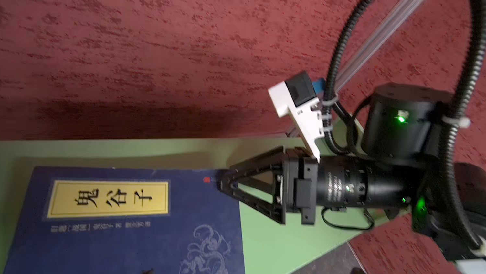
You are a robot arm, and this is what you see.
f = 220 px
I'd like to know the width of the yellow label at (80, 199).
3.0 cm
